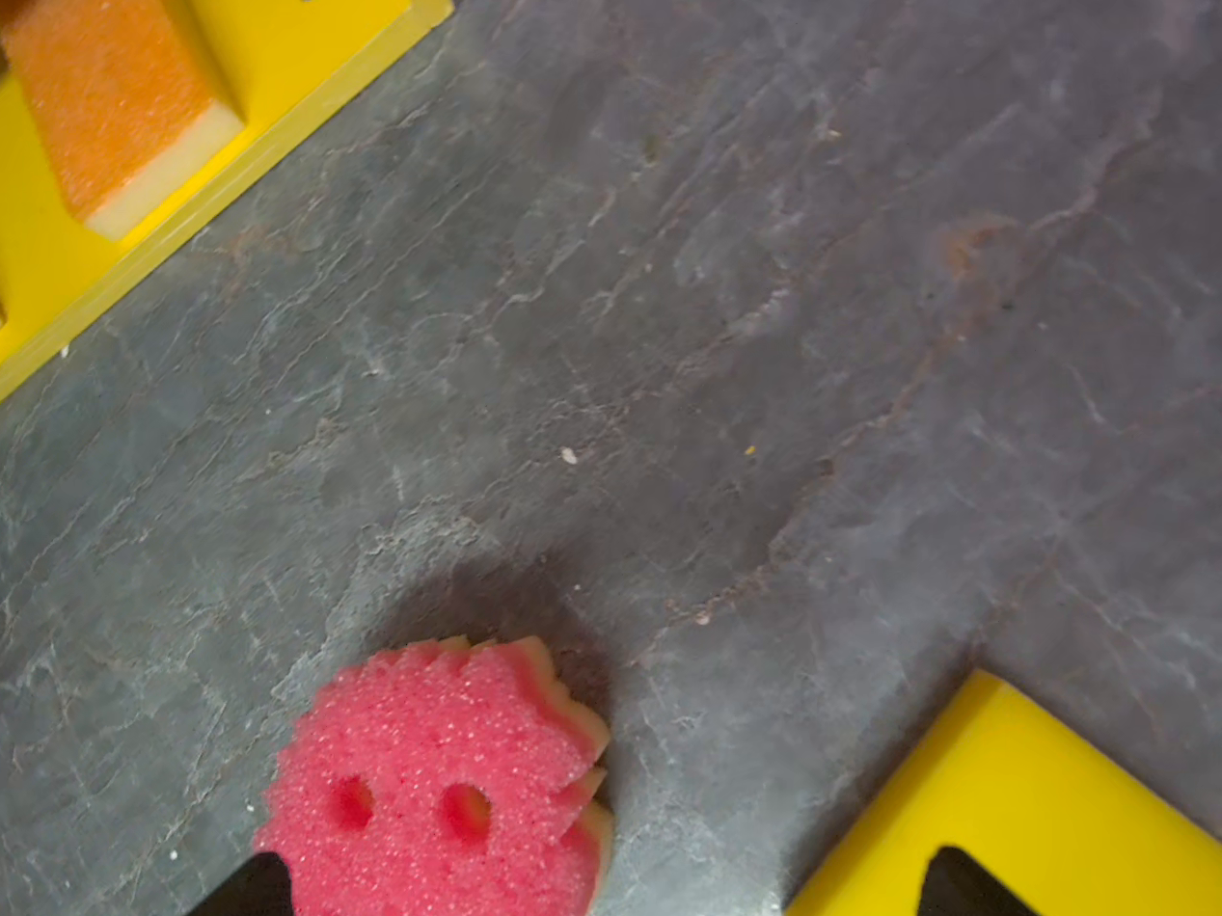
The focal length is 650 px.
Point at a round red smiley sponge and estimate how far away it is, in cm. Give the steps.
Pixel: (438, 829)
Edges: (276, 853), (609, 848)
Size in the image = √((609 − 276)² + (853 − 848)²) = 333 px
Actual size ≈ 9.6 cm
Depth = focal length × actual size ÷ size in the image = 650 × 9.6 ÷ 333 = 18.7 cm
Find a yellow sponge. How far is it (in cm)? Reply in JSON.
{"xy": [1004, 789], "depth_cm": 14.8}
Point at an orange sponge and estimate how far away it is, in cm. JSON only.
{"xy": [97, 30], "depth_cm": 24.1}
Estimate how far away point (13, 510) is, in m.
0.278
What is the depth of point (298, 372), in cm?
24.4
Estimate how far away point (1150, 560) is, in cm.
16.8
